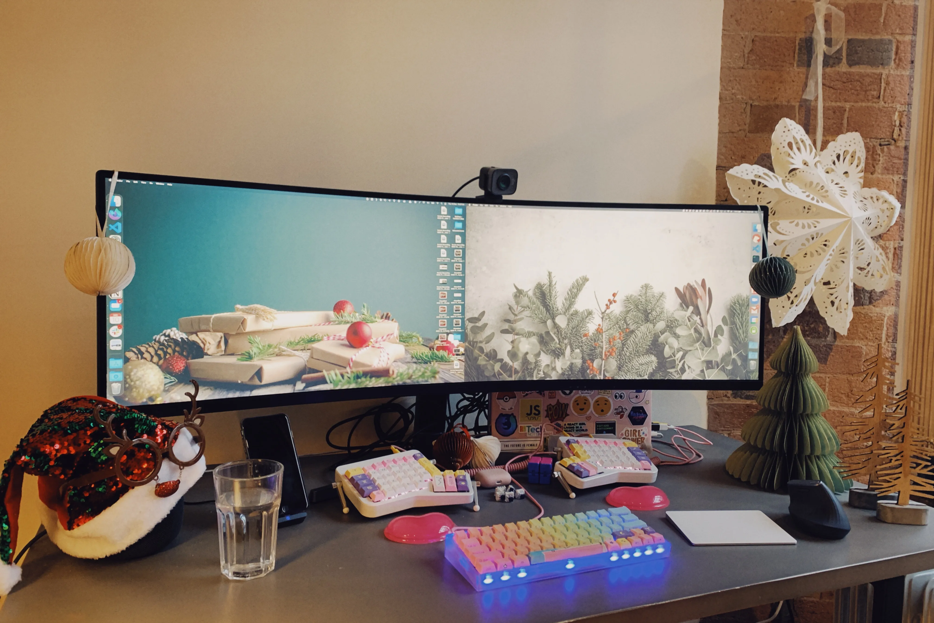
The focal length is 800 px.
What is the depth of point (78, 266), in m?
1.096
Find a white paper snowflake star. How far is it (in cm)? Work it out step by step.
Position in the image: (820, 221)
Edges: (788, 119), (844, 333)
Size in pixels = sqrt((844 - 788)^2 + (333 - 119)^2) = 221 px
True size ≈ 47.3 cm
Distance from the camera = focal length * true size / size in pixels = 800 * 47.3 / 221 = 171.2 cm
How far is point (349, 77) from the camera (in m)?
1.581
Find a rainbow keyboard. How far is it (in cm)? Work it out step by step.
Position in the image: (551, 547)
Edges: (446, 558), (661, 536)
Size in pixels = sqrt((661 - 446)^2 + (558 - 536)^2) = 216 px
True size ≈ 29.0 cm
Distance from the camera = focal length * true size / size in pixels = 800 * 29.0 / 216 = 107.4 cm
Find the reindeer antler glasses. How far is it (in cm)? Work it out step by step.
Position in the image: (150, 446)
Edges: (61, 487), (203, 423)
Size in pixels = sqrt((203 - 61)^2 + (487 - 423)^2) = 156 px
True size ≈ 20.3 cm
Distance from the camera = focal length * true size / size in pixels = 800 * 20.3 / 156 = 104.1 cm
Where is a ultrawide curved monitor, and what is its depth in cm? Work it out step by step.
Position in the image: (419, 292)
Edges: (102, 297), (755, 297)
Size in pixels = 755 - 102 = 653 px
True size ≈ 115.5 cm
Distance from the camera = focal length * true size / size in pixels = 800 * 115.5 / 653 = 141.5 cm
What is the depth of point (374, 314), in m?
1.395
